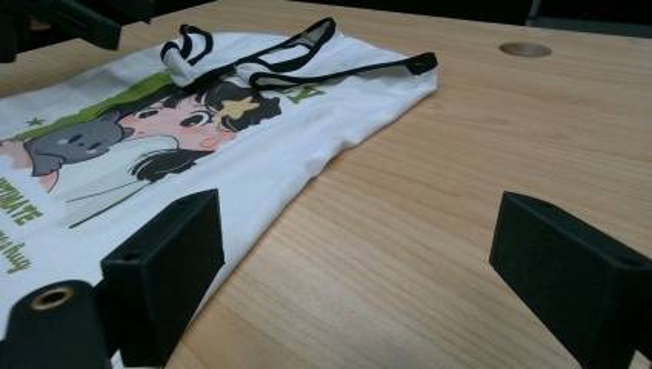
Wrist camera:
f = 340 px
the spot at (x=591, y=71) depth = 11.7 inches
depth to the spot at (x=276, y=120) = 10.1 inches
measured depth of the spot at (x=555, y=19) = 58.4 inches
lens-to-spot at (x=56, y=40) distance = 19.1 inches
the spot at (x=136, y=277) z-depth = 2.4 inches
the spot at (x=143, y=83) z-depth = 12.9 inches
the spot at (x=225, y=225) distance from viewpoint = 6.8 inches
